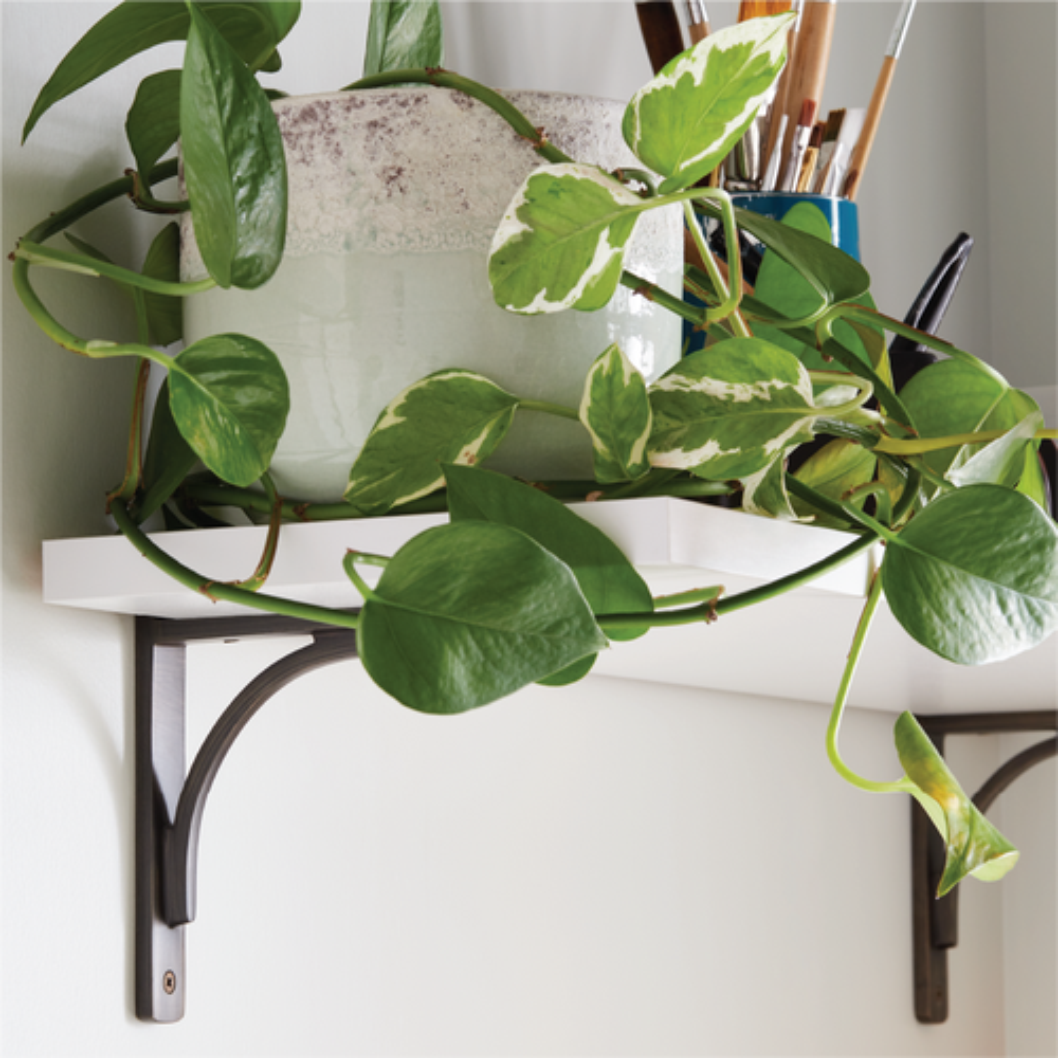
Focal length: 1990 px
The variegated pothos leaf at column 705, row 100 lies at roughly 63.3 cm from the camera.
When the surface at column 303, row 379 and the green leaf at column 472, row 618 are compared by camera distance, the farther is the surface at column 303, row 379.
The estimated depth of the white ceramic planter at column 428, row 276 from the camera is 71.3 cm.
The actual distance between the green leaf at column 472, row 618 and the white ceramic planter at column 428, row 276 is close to 15.5 cm.
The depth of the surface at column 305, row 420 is 72.7 cm.
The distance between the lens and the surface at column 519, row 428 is 72.2 cm.
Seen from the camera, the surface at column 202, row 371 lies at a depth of 67.3 cm.
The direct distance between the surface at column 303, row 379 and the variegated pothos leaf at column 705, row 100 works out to 18.4 cm.
